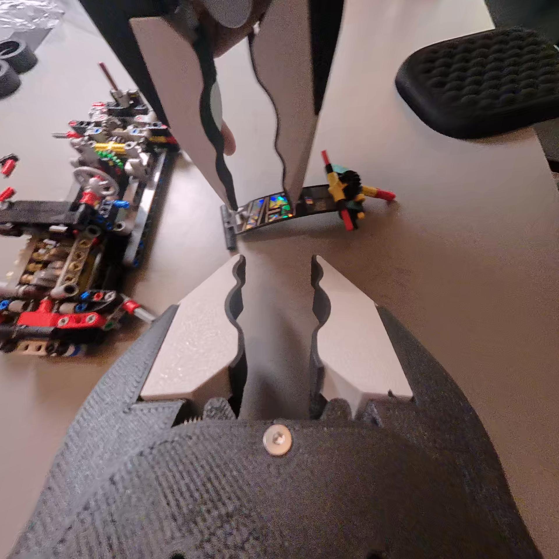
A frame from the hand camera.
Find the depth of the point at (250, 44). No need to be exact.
The camera is 10 cm from the point at (250, 44).
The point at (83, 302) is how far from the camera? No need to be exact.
Depth: 14 cm.
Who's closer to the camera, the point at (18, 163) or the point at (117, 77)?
It looks like the point at (18, 163) is nearer.
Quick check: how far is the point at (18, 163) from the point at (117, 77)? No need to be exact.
It comes to 15 cm.
